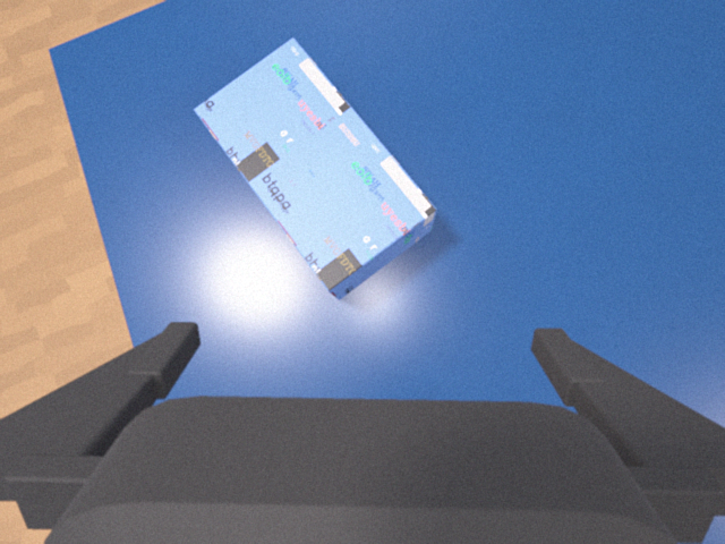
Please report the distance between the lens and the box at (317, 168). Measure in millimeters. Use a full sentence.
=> In camera coordinates, the box at (317, 168) has a depth of 328 millimeters.
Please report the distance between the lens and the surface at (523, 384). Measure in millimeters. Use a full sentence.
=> In camera coordinates, the surface at (523, 384) has a depth of 347 millimeters.
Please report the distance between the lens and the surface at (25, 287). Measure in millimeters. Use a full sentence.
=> In camera coordinates, the surface at (25, 287) has a depth of 1283 millimeters.
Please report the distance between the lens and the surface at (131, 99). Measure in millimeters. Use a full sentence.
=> In camera coordinates, the surface at (131, 99) has a depth of 420 millimeters.
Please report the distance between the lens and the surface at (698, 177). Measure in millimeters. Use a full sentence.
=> In camera coordinates, the surface at (698, 177) has a depth of 364 millimeters.
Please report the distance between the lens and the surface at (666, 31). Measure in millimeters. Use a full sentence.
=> In camera coordinates, the surface at (666, 31) has a depth of 389 millimeters.
